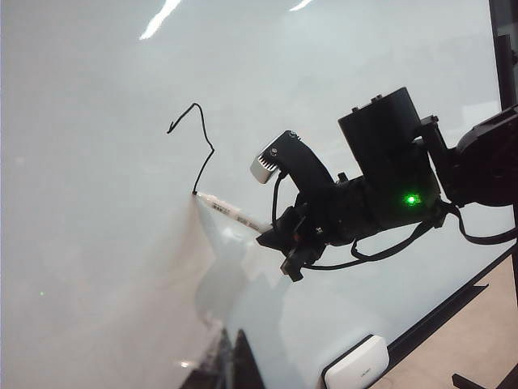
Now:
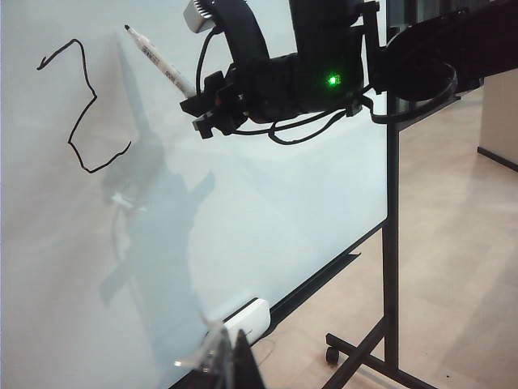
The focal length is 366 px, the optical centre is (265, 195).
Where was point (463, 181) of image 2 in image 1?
out of view
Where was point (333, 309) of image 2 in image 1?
[458, 347]
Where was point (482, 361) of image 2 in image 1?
out of view
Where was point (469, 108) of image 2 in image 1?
out of view
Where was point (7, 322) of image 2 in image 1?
[148, 353]
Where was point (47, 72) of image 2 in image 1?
[174, 134]
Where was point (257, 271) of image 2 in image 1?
[370, 306]
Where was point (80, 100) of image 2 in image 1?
[200, 154]
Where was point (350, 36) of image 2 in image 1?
moved
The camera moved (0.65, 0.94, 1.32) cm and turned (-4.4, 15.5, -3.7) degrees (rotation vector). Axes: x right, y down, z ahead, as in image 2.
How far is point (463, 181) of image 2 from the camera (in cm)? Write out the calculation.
In image 1: out of view, so can't triangulate
Estimated depth ~ 277.5 cm
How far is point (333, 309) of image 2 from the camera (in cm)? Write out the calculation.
In image 1: (458, 347)
Lens distortion: small
With the camera's turn undone = (458, 347) rotated by (4.4, -15.5, 3.7) degrees = (334, 311)
Parallax in y = 311 - 309 = 2 px, too small to triangulate
Estimated depth ~ 168.1 cm
